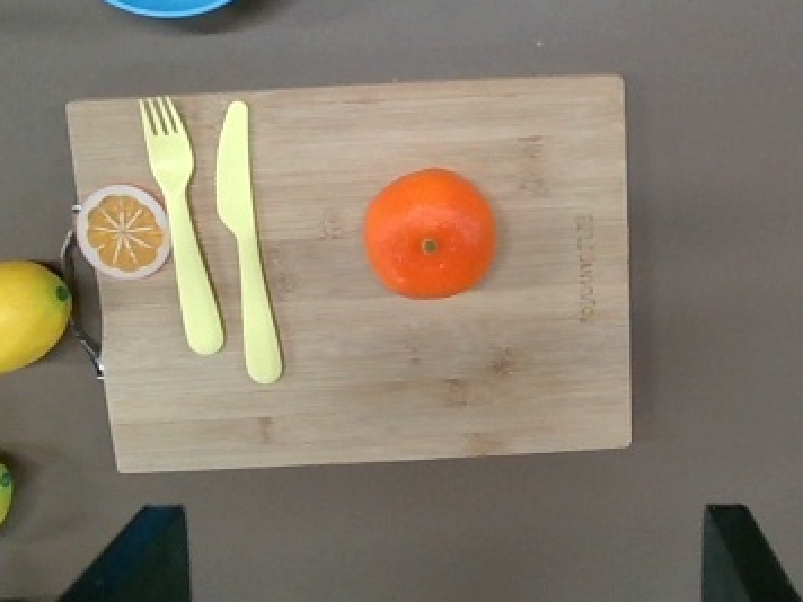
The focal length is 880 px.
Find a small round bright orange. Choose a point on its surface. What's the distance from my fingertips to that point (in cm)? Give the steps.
Where the fingertips would meet: at (448, 524), depth ≈ 16.4 cm
Small round bright orange: at (429, 224), depth ≈ 47.4 cm
Ahead = object depth − fingertip depth = 47.4 − 16.4 = 31.0 cm
Right of the fingertips ≈ -2.9 cm
Down from the fingertips ≈ -4.6 cm
Distance = √(ahead² + right² + down²) = √(31.0² + (-2.9)² + (-4.6)²) = 31.5 cm
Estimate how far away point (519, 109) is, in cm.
52.0
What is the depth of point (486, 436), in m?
0.56
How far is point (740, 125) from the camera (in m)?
0.54
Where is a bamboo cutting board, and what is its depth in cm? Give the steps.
Location: (508, 366)
Edge pixels: (99, 286), (626, 262)
Size in pixels = √((626 − 99)² + (286 − 262)²) = 528 px
Actual size ≈ 32.2 cm
Depth = focal length × actual size ÷ size in pixels = 880 × 32.2 ÷ 528 = 53.7 cm
